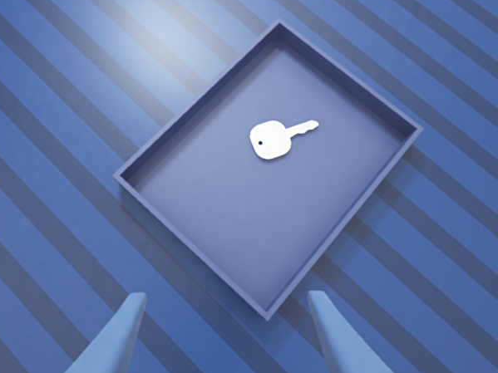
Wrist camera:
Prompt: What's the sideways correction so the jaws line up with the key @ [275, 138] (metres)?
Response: Around 0.034 metres right.

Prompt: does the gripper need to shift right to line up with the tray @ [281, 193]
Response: Yep.

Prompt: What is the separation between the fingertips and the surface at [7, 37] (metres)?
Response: 0.268 metres from the fingertips.

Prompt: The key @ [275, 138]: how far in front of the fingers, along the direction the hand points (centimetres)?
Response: 15.4 centimetres ahead.

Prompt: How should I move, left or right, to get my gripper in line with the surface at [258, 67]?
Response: It's right for the surface at [258, 67].

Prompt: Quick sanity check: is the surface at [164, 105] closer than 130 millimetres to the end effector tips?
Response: Nope.

